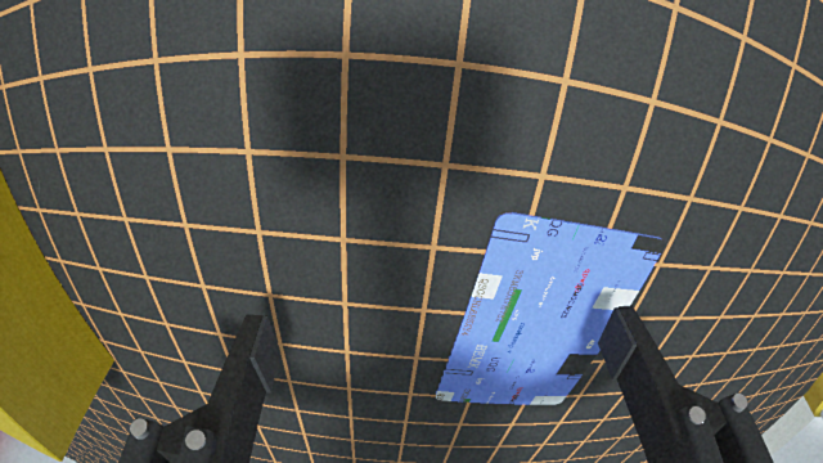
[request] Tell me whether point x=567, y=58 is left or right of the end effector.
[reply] Right
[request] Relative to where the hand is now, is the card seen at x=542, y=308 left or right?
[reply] Right
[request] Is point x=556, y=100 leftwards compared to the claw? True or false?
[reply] False
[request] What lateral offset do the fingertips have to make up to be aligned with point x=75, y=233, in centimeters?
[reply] Left by 13 centimeters
